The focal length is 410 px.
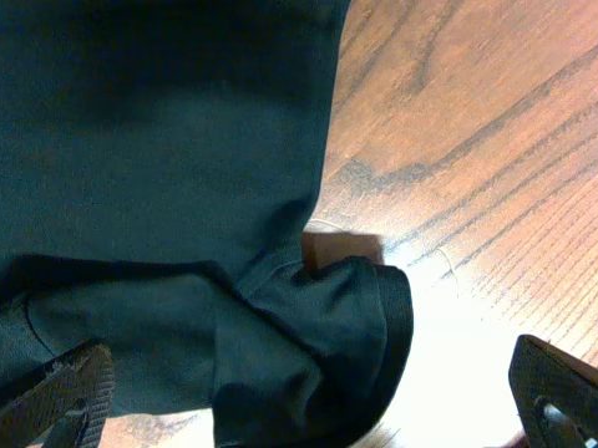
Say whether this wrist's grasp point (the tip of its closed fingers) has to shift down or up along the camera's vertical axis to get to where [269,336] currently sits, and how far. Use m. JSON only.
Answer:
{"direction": "down", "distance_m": 0.021}

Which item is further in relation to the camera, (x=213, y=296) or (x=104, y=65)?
(x=213, y=296)

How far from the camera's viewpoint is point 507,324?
0.730 ft

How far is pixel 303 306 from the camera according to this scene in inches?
7.79

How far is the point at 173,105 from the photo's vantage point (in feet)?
0.593

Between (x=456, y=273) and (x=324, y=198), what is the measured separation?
8.3 centimetres

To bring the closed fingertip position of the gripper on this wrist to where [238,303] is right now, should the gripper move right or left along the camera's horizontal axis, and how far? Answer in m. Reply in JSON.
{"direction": "left", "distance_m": 0.032}

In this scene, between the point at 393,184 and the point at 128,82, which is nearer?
the point at 128,82

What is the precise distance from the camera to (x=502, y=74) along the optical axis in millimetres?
192

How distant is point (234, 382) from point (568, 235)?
0.193m

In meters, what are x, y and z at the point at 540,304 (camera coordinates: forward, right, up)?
(0.222, 0.135, -0.045)

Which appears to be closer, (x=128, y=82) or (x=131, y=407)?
(x=128, y=82)

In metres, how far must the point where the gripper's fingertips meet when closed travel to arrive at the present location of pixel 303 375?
0.116

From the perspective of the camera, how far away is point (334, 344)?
0.204m

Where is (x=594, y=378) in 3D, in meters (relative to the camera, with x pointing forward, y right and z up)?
(0.071, 0.053, -0.028)

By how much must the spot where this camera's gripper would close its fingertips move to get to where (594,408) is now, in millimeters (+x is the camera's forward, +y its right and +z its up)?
(-28, 48, 3)

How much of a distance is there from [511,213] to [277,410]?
158 mm

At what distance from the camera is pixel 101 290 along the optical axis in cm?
19.4

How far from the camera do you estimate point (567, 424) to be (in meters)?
0.076

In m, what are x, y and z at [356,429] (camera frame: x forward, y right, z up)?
(0.213, 0.031, -0.109)

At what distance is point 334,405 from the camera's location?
21.3 centimetres

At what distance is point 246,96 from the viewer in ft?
0.599

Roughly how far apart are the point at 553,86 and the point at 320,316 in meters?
0.162

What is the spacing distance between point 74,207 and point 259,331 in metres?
0.104

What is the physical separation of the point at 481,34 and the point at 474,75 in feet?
0.061
